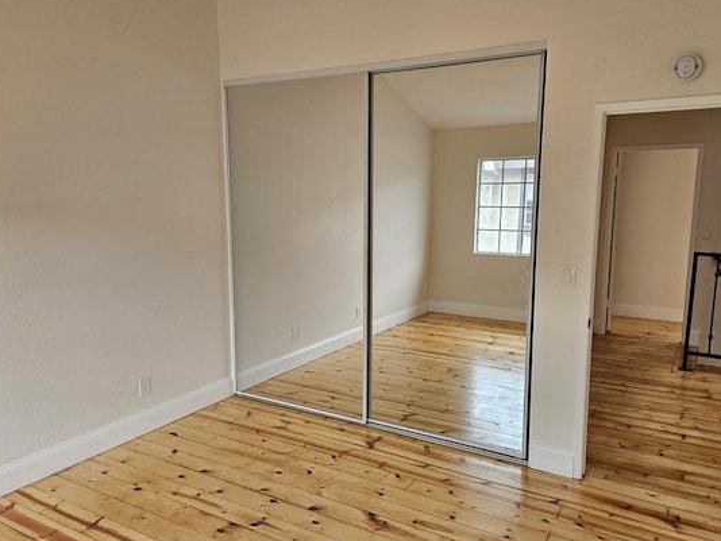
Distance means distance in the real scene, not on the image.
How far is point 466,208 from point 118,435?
276cm

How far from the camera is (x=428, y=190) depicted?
11.9ft

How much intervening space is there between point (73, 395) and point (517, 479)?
2654 mm

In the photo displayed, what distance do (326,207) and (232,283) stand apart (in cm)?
98

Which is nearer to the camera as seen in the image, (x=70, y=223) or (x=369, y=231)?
(x=70, y=223)

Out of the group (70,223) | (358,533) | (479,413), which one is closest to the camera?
(358,533)

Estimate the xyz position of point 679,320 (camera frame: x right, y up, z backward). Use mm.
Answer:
(4381, -685, -6744)

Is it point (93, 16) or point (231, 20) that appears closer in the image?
point (93, 16)

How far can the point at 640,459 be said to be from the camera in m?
3.10

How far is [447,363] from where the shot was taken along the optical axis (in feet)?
13.1

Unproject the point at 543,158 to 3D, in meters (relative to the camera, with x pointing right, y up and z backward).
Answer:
(1.03, 0.63, -2.81)

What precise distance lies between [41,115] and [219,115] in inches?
52.7

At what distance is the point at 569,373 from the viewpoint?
9.34ft

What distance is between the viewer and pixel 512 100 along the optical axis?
9.92 feet

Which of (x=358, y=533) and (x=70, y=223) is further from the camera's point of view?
(x=70, y=223)

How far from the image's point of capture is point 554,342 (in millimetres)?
2877

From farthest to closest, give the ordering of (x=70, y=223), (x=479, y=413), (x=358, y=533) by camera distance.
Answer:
(x=479, y=413) → (x=70, y=223) → (x=358, y=533)

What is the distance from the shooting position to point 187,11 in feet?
11.7

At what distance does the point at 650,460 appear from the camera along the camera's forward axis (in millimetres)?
3078

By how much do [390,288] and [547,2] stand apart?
209 cm

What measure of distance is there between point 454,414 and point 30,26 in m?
3.45

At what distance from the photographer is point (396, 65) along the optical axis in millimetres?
3204

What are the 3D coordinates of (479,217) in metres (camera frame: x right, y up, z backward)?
(0.82, 0.36, -3.42)
